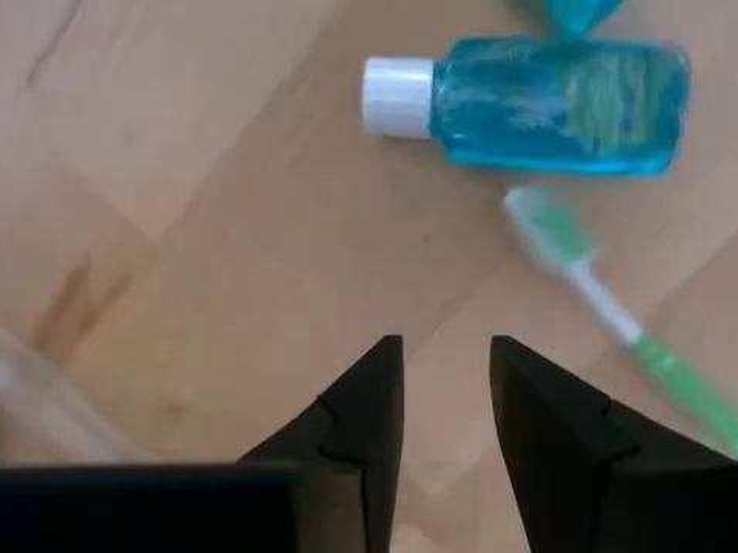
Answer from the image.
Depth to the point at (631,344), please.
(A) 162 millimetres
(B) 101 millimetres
A
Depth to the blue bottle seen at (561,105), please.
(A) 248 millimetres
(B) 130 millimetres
B
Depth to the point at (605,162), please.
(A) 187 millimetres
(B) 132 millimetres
B
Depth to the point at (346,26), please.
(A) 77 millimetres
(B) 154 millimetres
B
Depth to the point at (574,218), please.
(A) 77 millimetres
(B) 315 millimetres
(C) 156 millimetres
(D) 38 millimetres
C
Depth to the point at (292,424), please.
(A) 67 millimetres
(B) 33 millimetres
A
